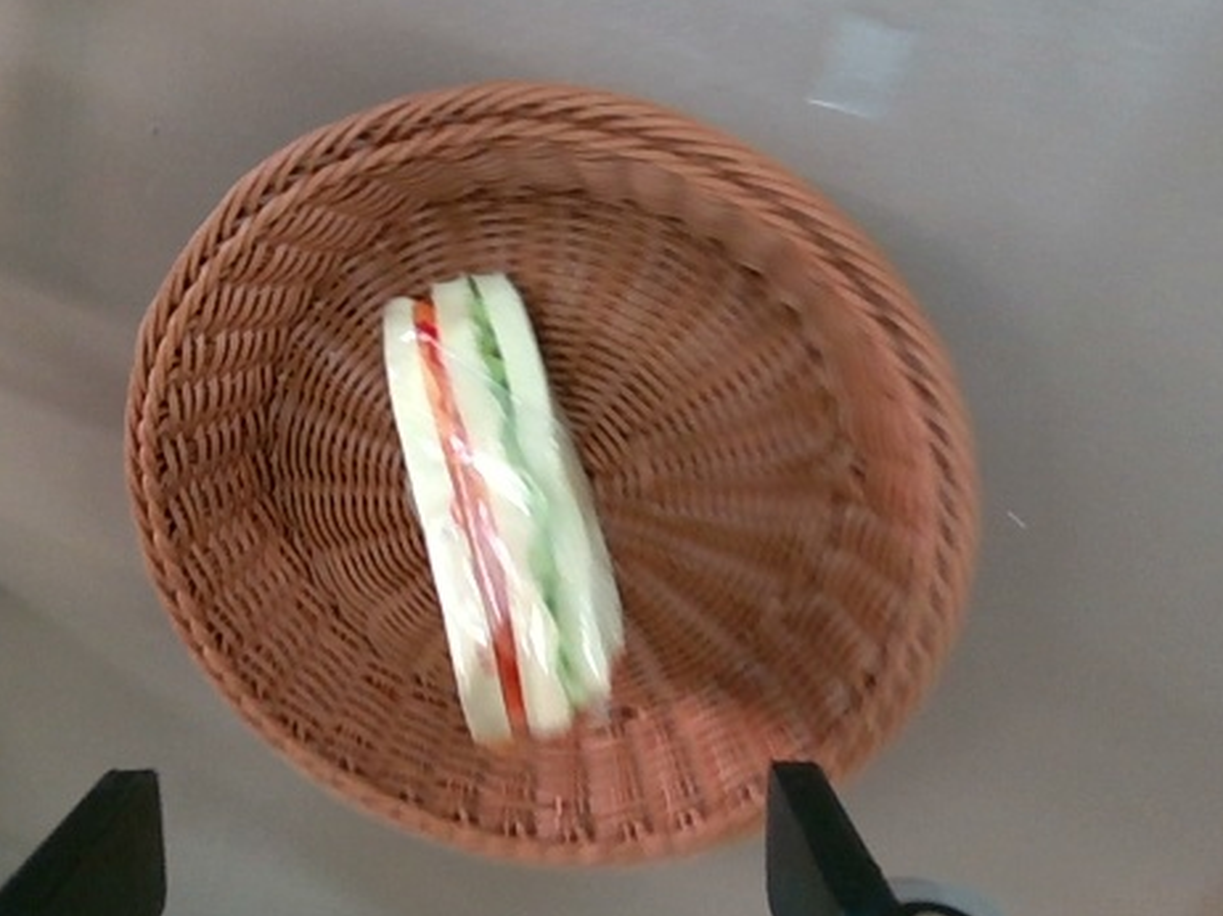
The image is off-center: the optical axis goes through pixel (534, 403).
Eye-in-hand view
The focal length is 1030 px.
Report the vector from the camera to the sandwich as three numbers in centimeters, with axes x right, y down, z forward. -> (-0.9, 3.2, 31.7)
